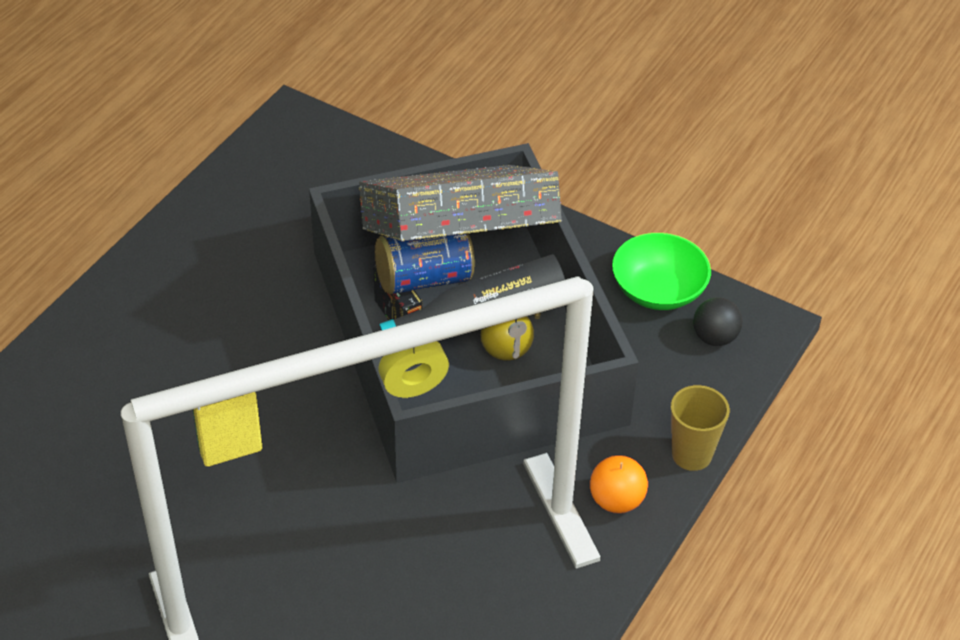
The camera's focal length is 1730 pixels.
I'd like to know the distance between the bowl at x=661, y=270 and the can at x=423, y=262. 0.35 m.
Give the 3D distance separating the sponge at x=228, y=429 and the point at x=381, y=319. 0.56 m.
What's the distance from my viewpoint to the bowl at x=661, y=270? 2.30 m.
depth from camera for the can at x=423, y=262 2.14 m.
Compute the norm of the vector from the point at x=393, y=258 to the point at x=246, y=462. 0.31 m.
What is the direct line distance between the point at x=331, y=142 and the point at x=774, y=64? 1.78 m.
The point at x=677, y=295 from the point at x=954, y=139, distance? 1.76 m.
